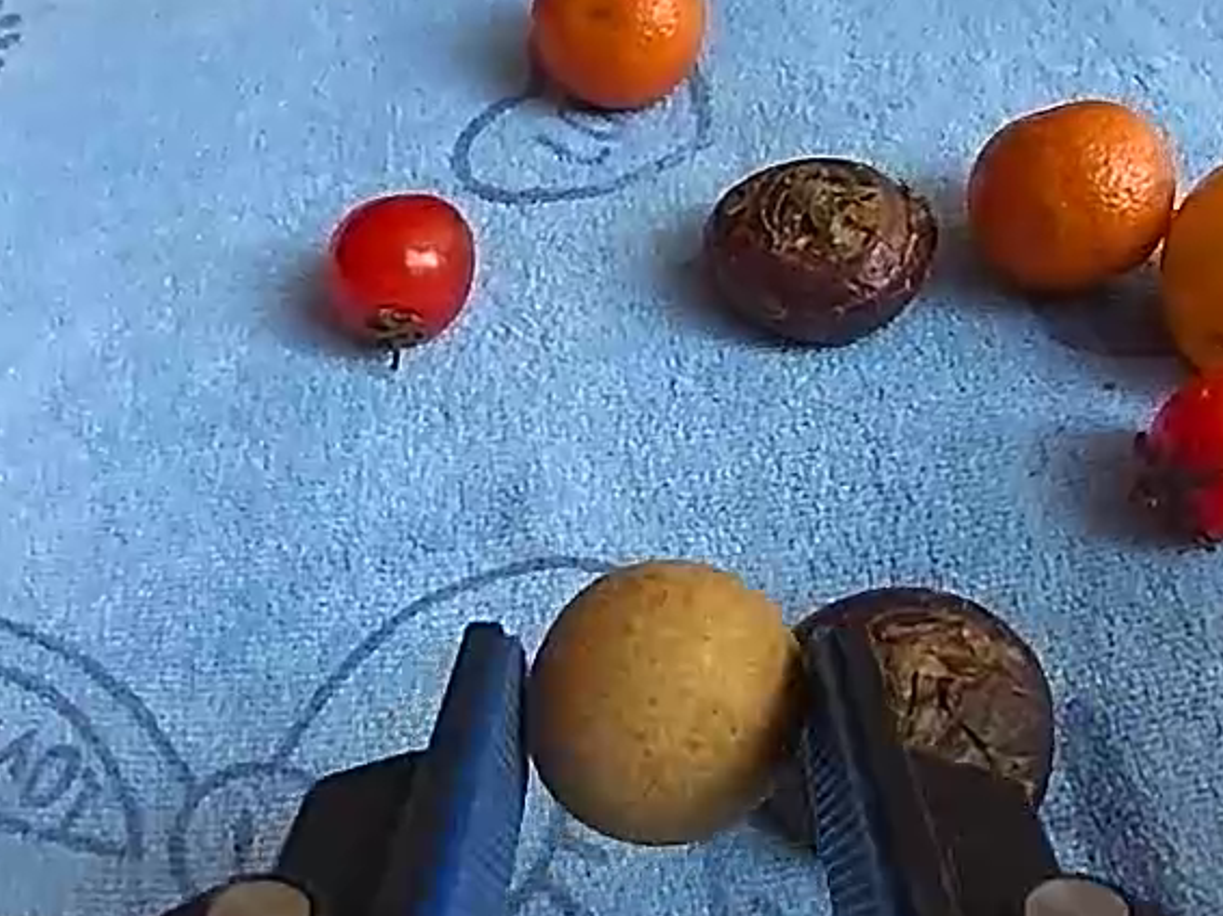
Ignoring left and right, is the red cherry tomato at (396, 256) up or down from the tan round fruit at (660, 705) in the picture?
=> up
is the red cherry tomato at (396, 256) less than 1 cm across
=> no
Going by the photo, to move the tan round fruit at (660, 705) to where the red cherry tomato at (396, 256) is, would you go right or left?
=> left
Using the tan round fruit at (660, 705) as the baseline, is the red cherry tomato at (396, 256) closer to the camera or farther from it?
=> farther
